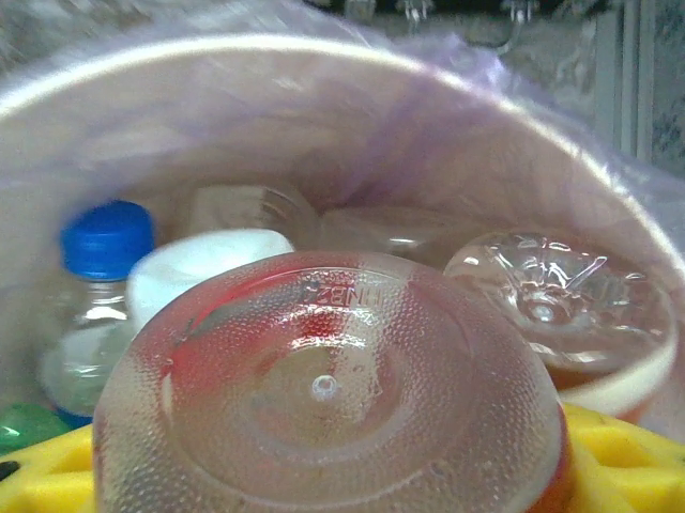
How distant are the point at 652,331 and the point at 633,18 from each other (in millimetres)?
455

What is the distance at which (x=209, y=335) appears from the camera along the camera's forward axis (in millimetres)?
72

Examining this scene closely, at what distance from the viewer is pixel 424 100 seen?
12.0cm

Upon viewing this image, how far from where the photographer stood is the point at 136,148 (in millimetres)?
138

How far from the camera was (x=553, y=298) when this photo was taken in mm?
120

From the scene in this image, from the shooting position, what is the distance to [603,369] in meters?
0.10

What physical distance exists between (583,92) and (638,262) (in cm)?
36.5

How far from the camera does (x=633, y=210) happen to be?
0.10 metres

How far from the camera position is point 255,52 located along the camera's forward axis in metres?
0.11

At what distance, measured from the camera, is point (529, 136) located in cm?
11.1

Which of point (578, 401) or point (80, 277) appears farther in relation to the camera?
point (80, 277)

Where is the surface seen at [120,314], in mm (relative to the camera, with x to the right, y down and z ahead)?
(-82, 21, 151)

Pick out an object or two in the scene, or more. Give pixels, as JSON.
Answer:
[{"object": "clear bottle", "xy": [328, 395]}]

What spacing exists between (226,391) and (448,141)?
0.10m

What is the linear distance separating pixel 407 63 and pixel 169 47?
6.1 cm

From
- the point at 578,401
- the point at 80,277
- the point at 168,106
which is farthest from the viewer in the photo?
the point at 80,277

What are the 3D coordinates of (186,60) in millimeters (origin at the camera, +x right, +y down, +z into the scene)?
(-42, -52, 110)

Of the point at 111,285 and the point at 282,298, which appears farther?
the point at 111,285
